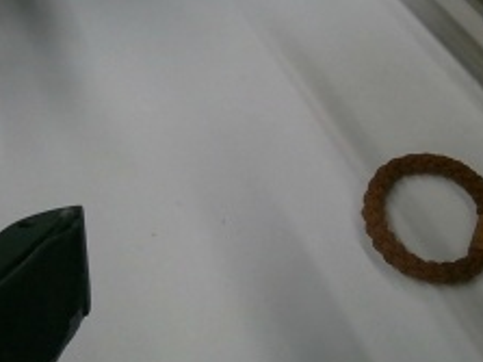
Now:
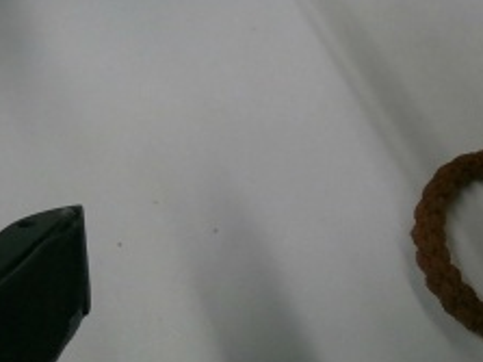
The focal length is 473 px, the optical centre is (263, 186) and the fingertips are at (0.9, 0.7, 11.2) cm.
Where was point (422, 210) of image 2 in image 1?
[368, 196]
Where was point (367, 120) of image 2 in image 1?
[327, 137]
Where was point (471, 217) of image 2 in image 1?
[401, 200]
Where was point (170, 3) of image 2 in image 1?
[178, 54]
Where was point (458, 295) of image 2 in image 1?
[393, 250]
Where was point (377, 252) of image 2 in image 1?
[338, 227]
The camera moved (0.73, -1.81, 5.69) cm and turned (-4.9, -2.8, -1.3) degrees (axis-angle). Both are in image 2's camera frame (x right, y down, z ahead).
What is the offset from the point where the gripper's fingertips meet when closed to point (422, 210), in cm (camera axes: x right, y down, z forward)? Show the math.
Match in image 1: (368, 196)
Lens distortion: small
With the camera's turn undone = (368, 196) rotated by (4.9, 2.8, 1.3) degrees = (393, 158)
Parallax in y = 158 - 210 = -52 px
Pixels from centre = 158 - 186 = -28 px
Depth = (focal length · move down - pixels from centre · move ahead) / parallax = (473 · (-1.81) - (-28) · 5.69) / (-52) = (-856.13 - (-159.32)) / (-52) = -696.81 / (-52) = 13.4 cm
Right of the camera = (x - centre x) · depth / focal length = (422 - 263) · 13.4 / 473 = 4.5 cm
Down from the camera = (y - centre y) · depth / focal length = (210 - 186) · 13.4 / 473 = 0.7 cm
Offset = (right, down, depth) - fingertips = (4.5, 0.7, 13.4) - (0.9, 0.7, 11.2) = (3.6, 0.0, 2.2) cm
Between the fingers? no
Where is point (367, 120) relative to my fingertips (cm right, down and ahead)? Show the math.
Match in image 1: (327, 137)
Lens distortion: small
With the camera's turn undone = (327, 137) rotated by (4.9, 2.8, 1.3) degrees = (353, 97)
Parallax in y = 97 - 120 = -23 px
Pixels from centre = 97 - 186 = -89 px
Depth = (focal length · move down - pixels from centre · move ahead) / parallax = (473 · (-1.81) - (-89) · 5.69) / (-23) = (-856.13 - (-506.41)) / (-23) = -349.72 / (-23) = 15.2 cm
Right of the camera = (x - centre x) · depth / focal length = (367 - 263) · 15.2 / 473 = 3.3 cm
Down from the camera = (y - centre y) · depth / focal length = (120 - 186) · 15.2 / 473 = -2.1 cm
Offset = (right, down, depth) - fingertips = (3.3, -2.1, 15.2) - (0.9, 0.7, 11.2) = (2.4, -2.8, 4.0) cm
Between the fingers? no
